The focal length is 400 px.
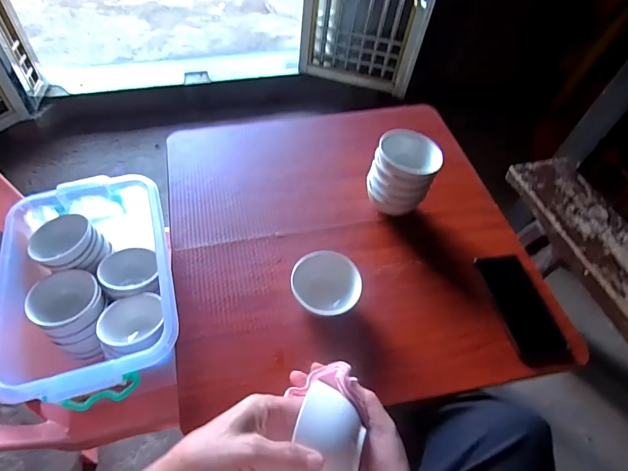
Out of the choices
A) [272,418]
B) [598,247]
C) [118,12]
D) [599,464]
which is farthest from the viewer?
[118,12]

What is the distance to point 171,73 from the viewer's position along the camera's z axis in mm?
1503

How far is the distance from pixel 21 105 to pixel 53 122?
12.7cm

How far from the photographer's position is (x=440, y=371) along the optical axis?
550 millimetres

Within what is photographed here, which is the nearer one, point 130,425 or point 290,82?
point 130,425

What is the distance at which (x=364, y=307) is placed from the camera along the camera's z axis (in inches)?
23.55

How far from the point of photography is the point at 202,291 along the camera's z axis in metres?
0.586

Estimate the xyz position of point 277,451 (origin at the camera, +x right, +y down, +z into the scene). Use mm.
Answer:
(-29, 166, 305)

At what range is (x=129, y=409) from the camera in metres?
0.643

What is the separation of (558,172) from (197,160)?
0.714 meters

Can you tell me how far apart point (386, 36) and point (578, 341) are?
1160 millimetres

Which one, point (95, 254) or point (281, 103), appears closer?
point (95, 254)

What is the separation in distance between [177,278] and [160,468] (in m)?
0.323

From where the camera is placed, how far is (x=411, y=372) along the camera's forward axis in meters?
0.543

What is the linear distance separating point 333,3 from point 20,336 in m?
1.359

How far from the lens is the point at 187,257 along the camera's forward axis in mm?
613

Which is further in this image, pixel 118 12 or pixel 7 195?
pixel 118 12

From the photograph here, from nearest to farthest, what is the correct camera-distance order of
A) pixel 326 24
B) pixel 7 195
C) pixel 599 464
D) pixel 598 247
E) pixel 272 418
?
1. pixel 272 418
2. pixel 7 195
3. pixel 598 247
4. pixel 599 464
5. pixel 326 24

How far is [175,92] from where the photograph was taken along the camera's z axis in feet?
4.937

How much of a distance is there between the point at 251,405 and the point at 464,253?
0.462 meters

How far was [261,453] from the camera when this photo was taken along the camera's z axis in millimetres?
300

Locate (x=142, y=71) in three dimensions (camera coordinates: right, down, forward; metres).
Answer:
(-0.673, -0.642, 1.503)

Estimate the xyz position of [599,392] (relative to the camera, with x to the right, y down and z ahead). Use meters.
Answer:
(0.702, 0.389, 1.063)
